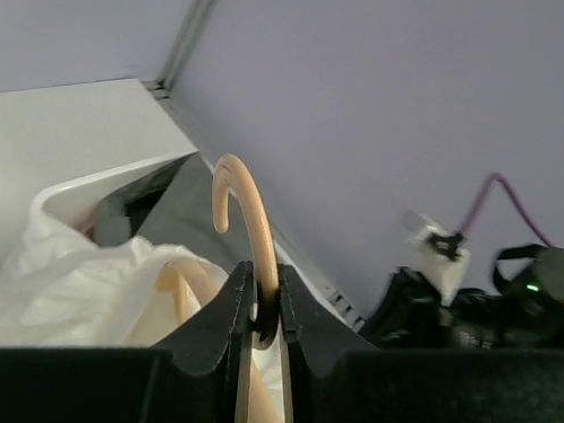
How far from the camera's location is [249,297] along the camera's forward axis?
0.390ft

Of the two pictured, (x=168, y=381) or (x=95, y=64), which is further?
(x=95, y=64)

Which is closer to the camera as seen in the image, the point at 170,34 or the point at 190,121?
the point at 170,34

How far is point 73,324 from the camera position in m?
0.457

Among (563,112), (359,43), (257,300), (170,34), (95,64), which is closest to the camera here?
(257,300)

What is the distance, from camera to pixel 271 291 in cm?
12.4

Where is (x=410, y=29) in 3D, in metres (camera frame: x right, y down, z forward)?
(0.213, -0.302, 0.736)

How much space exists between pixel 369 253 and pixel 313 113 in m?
0.308

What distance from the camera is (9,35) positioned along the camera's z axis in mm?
690

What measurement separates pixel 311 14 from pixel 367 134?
0.808 ft

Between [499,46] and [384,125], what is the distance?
0.221 metres

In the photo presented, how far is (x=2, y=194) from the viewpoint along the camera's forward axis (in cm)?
64.9

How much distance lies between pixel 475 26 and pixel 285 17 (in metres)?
0.348

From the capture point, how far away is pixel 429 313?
370 mm

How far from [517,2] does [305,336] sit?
0.733m

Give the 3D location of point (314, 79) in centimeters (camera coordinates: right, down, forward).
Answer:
(6.2, -25.7, 86.0)

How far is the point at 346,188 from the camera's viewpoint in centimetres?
89.5

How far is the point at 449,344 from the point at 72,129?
72.7cm

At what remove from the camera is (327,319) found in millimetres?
95

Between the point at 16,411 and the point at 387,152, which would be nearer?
the point at 16,411

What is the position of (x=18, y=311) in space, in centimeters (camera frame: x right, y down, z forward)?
(-27.2, 10.4, 44.4)

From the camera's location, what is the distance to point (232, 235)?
572 mm

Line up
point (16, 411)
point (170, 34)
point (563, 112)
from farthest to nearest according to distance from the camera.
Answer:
point (170, 34)
point (563, 112)
point (16, 411)
